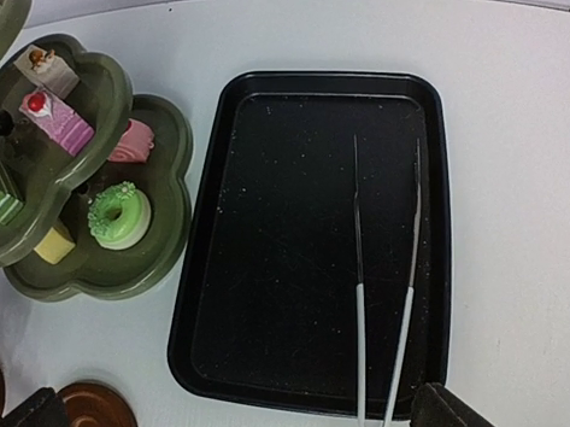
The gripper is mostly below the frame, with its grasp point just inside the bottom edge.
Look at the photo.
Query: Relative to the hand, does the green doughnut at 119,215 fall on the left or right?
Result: left
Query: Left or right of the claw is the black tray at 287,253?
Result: right
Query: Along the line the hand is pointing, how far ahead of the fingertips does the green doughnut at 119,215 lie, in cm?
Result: 32.0 centimeters
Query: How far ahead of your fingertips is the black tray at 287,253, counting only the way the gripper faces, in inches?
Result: 10.5 inches
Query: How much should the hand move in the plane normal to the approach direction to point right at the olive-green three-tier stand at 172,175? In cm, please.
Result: left 6.9 centimeters, down 7.6 centimeters
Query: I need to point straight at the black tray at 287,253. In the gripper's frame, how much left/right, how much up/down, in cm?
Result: right 4.6 centimeters, down 12.4 centimeters
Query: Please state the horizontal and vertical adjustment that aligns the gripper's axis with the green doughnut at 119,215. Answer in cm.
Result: left 12.6 centimeters, down 11.1 centimeters
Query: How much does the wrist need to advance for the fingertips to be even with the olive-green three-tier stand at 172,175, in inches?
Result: 13.5 inches
